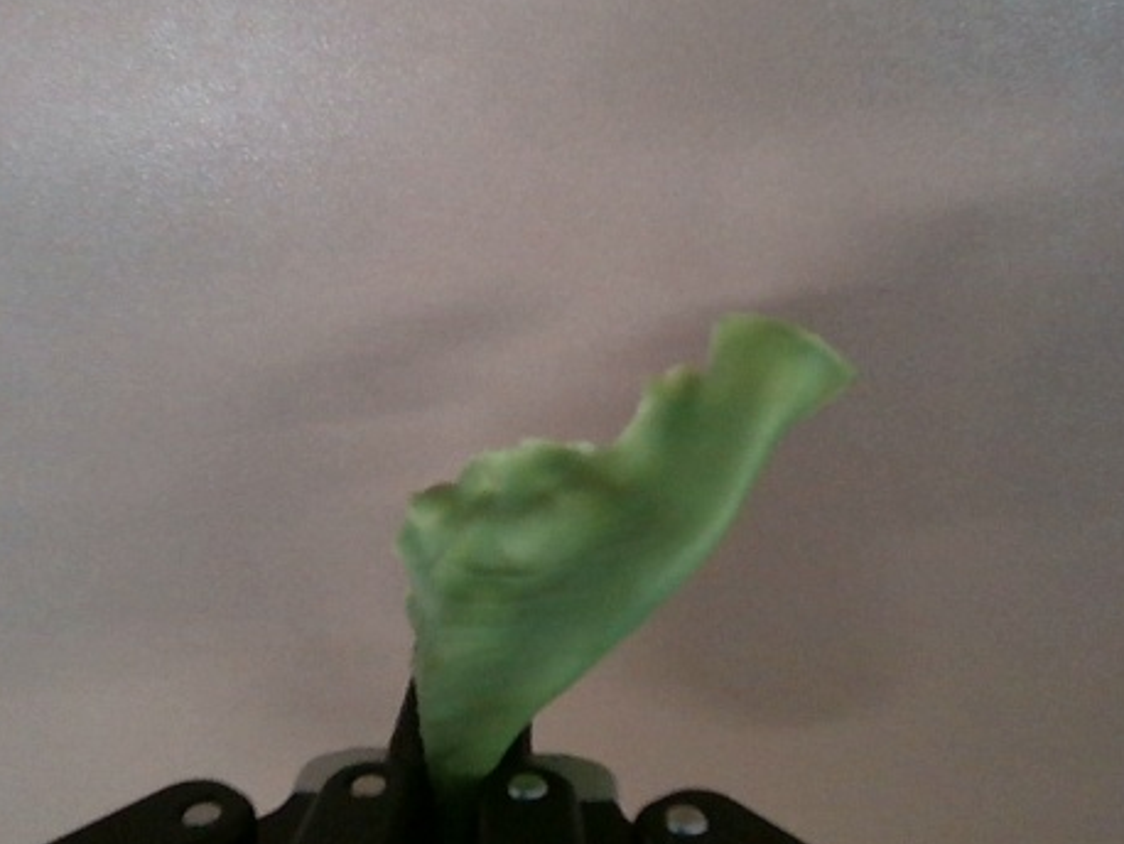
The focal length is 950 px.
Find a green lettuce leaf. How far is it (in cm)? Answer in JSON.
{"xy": [573, 545], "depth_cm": 12.5}
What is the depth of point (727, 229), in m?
0.21
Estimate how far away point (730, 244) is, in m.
0.22
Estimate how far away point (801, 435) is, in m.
0.23
